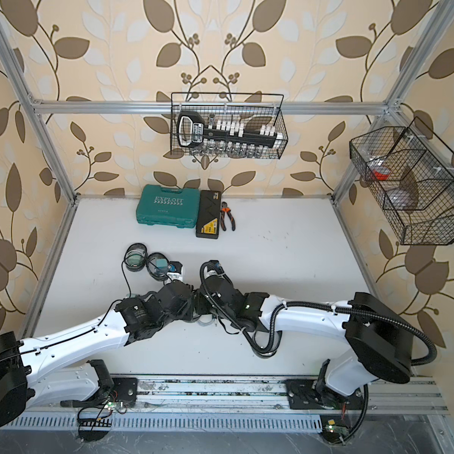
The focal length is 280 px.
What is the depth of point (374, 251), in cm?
103.7
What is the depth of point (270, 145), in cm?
86.8
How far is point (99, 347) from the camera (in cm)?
51.1
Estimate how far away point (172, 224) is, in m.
1.094
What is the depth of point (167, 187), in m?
1.224
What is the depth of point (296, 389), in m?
0.758
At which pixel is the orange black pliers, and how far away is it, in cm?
(224, 209), 116.9 cm
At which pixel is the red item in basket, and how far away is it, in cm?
(380, 170), 81.2 cm
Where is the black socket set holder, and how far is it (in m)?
(192, 130), 0.860 m
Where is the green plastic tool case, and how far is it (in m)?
(159, 206), 1.142 m
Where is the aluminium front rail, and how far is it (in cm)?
(152, 390), 76.6 cm
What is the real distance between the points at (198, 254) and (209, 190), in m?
0.318
